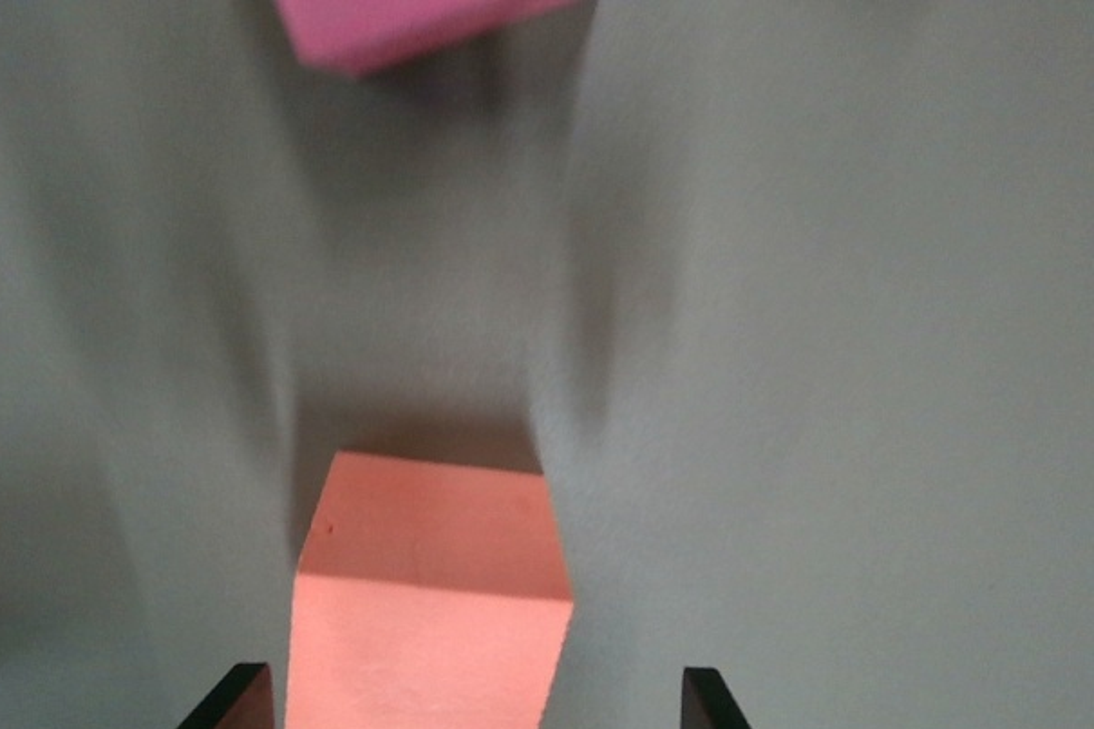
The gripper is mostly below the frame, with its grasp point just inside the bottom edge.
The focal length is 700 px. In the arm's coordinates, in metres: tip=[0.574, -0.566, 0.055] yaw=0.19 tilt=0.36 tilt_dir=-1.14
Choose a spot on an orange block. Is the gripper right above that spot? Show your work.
Orange block: pixel (429, 615)
Going straight down, the gripper lands at: (477, 704)
Gap right in the image ≈ -0.009 m
Gap up in the image ≈ 0.027 m
Image right, in the arm's axes = (cos(yaw), sin(yaw)) = (cos(0.19), sin(0.19)) = (0.982, 0.189)
Image up, in the arm's axes = (-sin(yaw), cos(yaw)) = (-0.189, 0.982)
Move = gap right * image right + gap up * image up = -0.009 * (0.982, 0.189) + 0.027 * (-0.189, 0.982) = (-0.014, 0.025) m
New position = tip + move = (0.574, -0.566) + (-0.014, 0.025) = (0.560, -0.541) m
Distance to move = sqrt((-0.014)^2 + 0.025^2) = 0.029 m
Lined up (within 0.02 m)? 0.029 >= 0.02, so no
